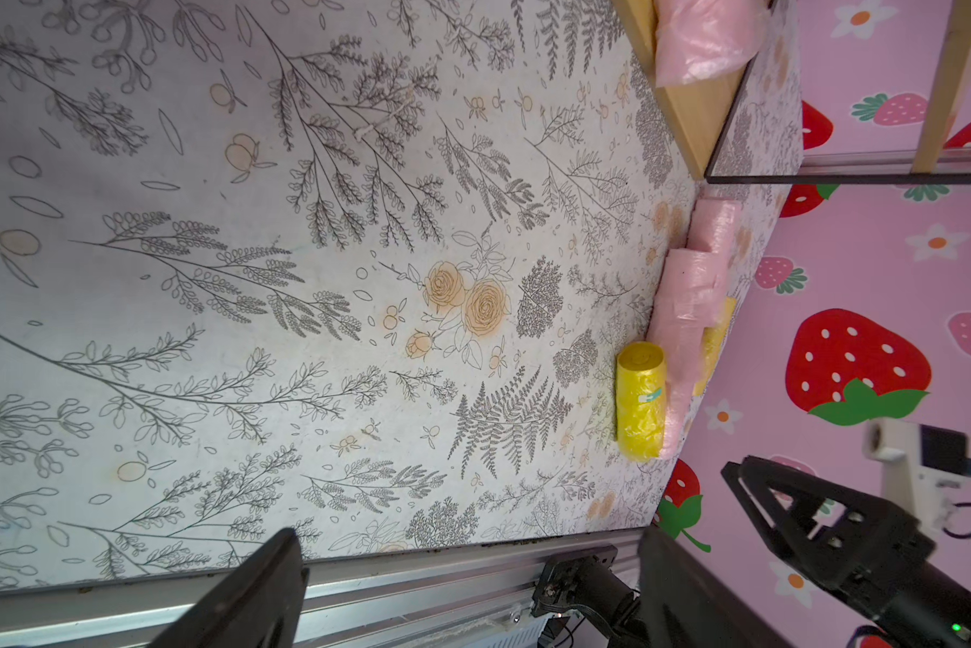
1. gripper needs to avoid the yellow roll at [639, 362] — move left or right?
left
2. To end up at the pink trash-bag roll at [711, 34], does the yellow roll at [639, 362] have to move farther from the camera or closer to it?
closer
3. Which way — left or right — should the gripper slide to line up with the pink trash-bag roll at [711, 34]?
right
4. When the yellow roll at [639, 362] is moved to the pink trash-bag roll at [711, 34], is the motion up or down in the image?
up
